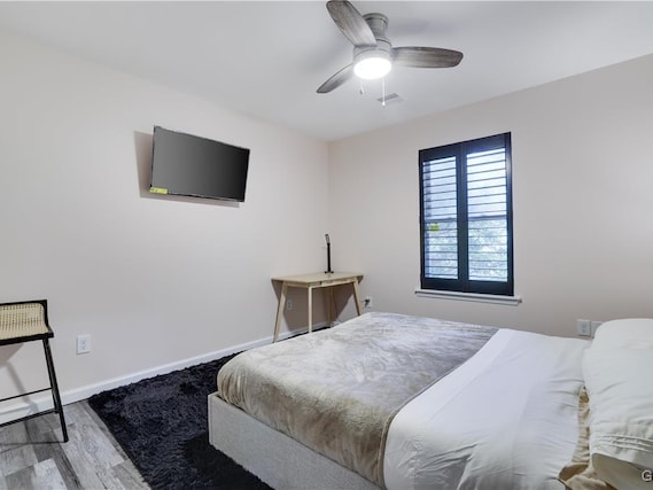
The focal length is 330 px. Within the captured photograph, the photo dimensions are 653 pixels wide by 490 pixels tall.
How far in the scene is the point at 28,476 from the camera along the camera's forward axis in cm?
146

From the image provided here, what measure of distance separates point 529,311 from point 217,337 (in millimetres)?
2773

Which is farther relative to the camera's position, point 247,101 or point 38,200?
point 247,101

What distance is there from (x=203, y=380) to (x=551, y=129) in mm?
3438

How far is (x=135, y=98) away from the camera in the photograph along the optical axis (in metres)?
2.51

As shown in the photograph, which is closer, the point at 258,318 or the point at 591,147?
the point at 591,147

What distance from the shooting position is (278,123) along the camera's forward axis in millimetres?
3539

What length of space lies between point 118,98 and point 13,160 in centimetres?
82

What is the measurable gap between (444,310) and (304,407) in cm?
241

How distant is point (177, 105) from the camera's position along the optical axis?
2.74 meters

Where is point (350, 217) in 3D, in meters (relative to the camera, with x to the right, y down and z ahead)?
(0.29, -0.34, 4.03)

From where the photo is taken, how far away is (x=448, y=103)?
3127 mm

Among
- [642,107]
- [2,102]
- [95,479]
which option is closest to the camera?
[95,479]

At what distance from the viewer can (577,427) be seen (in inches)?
38.1

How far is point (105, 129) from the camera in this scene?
7.70ft

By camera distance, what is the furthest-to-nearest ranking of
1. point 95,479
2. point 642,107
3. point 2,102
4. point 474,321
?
point 474,321, point 642,107, point 2,102, point 95,479

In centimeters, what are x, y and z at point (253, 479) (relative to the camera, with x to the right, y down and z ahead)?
(-33, 104, 145)

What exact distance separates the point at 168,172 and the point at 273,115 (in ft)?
4.16

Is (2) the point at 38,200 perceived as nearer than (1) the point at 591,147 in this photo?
Yes

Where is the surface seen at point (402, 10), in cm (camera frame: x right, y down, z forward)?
(42, -132, 187)

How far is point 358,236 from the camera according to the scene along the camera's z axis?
3.95 m

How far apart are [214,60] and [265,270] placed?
197cm

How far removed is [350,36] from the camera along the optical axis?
1.77m
